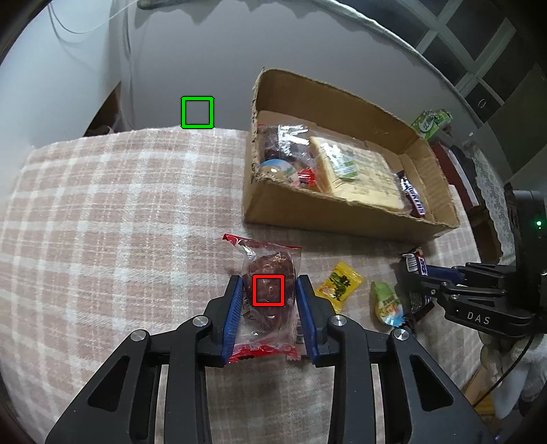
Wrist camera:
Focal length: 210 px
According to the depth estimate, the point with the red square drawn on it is 11 centimeters from the camera.
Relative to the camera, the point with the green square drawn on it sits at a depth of 59 centimeters.
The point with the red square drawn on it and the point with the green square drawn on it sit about 68 centimeters from each other.
